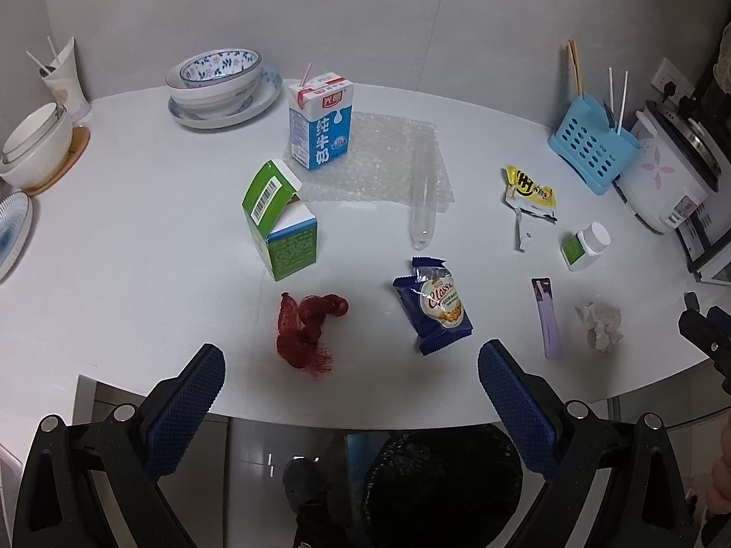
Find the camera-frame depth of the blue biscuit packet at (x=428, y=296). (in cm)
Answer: ~27.1 cm
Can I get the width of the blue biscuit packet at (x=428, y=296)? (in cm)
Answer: ~5.2 cm
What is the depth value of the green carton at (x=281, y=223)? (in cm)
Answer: ~25.3 cm
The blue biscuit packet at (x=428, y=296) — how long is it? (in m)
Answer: ~0.094 m
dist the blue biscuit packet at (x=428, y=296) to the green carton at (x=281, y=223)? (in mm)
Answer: ~142 mm
